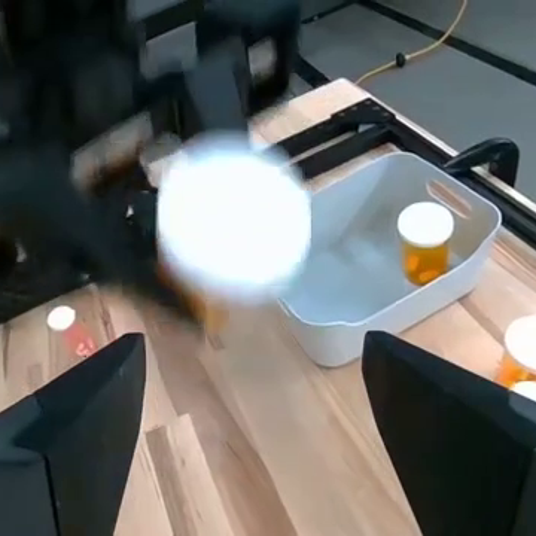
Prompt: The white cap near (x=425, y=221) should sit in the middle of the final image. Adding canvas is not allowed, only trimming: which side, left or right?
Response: left

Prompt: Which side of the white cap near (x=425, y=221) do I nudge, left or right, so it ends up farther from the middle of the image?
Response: left

